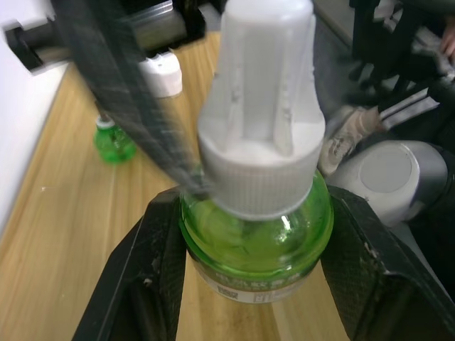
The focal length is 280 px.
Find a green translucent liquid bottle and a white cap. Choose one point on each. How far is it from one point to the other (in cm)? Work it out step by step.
Green translucent liquid bottle: pixel (254, 262), depth ≈ 6.5 cm
White cap: pixel (261, 128), depth ≈ 5.4 cm
Offset in the image plane ≈ 3.0 cm
Depth offset = 6.5 - 5.4 = 1.1 cm
Straight-line distance = sqrt(offset in the image plane^2 + depth offset^2) = sqrt(3.0^2 + 1.1^2) = 3.2 cm
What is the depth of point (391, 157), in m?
0.277
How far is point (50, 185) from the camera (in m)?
0.319
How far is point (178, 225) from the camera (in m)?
0.074
